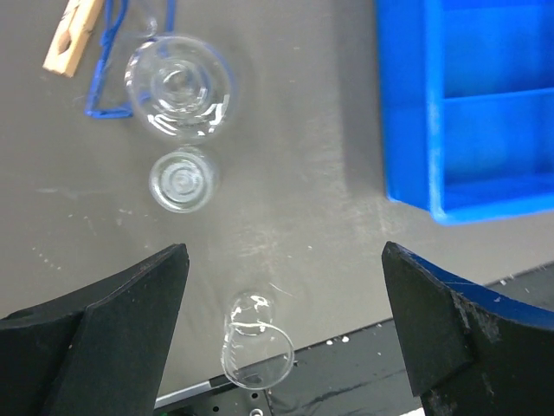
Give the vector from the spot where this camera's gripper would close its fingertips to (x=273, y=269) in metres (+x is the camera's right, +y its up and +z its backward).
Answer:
(-0.009, -0.039, -0.177)

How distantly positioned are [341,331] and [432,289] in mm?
274

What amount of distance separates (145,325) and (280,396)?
11.63 inches

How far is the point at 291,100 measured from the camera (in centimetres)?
30.0

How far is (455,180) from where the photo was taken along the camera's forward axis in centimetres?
33.7

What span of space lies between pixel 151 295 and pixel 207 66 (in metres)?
0.230

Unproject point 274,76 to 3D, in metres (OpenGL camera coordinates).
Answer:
(-0.006, 0.115, -0.294)

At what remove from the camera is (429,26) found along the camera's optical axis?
0.223 m

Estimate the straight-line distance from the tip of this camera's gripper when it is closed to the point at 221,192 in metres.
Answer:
0.169

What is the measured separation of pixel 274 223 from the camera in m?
0.318

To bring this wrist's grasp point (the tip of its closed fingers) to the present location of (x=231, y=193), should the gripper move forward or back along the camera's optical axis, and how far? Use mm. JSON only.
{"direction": "forward", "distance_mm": 158}

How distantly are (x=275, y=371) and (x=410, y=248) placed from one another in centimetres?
18.7

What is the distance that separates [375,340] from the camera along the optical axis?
357 mm

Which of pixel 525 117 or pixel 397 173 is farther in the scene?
pixel 525 117

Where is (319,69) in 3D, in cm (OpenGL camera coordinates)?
(3.4, 12.3, -29.9)

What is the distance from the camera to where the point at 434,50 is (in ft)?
0.738

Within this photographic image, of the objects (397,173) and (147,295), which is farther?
(397,173)

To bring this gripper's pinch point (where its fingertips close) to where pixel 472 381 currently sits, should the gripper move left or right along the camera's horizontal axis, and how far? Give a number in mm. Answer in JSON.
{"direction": "right", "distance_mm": 43}

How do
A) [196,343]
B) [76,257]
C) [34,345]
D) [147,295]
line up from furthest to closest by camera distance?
[196,343] → [76,257] → [147,295] → [34,345]

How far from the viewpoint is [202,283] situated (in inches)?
12.52

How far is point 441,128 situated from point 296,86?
0.128m

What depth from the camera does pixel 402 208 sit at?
335 mm

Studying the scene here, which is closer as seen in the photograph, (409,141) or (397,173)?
(409,141)

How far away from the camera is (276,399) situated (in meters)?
0.351

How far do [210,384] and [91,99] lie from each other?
0.285 metres

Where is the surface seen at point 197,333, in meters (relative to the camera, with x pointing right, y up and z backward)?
(-0.081, -0.121, -0.326)

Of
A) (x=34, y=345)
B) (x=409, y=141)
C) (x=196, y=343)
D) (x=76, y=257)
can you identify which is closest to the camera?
(x=34, y=345)
